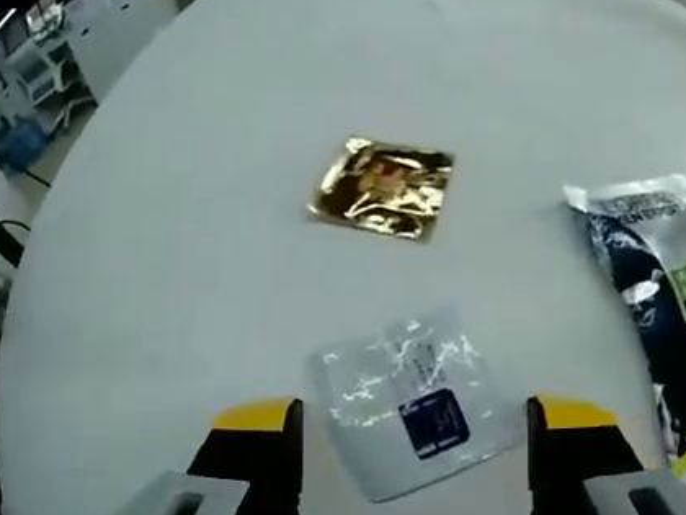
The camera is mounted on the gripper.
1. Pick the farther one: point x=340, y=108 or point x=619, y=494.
Comparing point x=619, y=494 and point x=340, y=108, the more distant object is point x=340, y=108.
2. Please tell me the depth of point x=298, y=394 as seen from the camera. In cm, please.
From where the picture was taken, point x=298, y=394 is about 12.9 cm away.
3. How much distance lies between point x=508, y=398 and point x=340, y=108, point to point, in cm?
Taking depth into account, point x=508, y=398 and point x=340, y=108 are 20.0 cm apart.
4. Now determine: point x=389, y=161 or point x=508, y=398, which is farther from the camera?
Depth comparison of point x=389, y=161 and point x=508, y=398: the farther is point x=389, y=161.
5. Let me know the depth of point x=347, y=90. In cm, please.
In this image, the depth of point x=347, y=90 is roughly 23.2 cm.
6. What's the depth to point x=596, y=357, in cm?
The distance between the lens and point x=596, y=357 is 11.1 cm.
